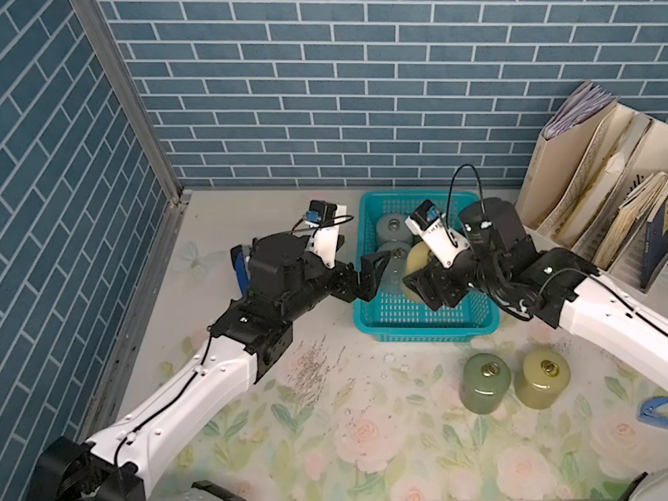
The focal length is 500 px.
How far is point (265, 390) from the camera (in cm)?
91.1
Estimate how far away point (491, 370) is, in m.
0.84
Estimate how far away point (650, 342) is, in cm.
48.7
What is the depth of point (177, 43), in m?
0.97
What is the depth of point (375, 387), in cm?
91.6
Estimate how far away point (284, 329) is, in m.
0.62
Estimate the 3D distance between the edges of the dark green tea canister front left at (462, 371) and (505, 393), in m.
0.08
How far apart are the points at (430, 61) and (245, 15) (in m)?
0.37
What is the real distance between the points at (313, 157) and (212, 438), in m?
0.65
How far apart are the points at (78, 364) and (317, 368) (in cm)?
42.8
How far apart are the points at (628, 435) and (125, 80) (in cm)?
116.8
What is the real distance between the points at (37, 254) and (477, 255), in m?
0.69
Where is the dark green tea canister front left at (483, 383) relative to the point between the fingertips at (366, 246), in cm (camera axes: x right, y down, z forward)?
19.5, 23.3, 4.3
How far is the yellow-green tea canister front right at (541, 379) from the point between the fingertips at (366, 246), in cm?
37.3
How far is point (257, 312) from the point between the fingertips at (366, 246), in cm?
22.4
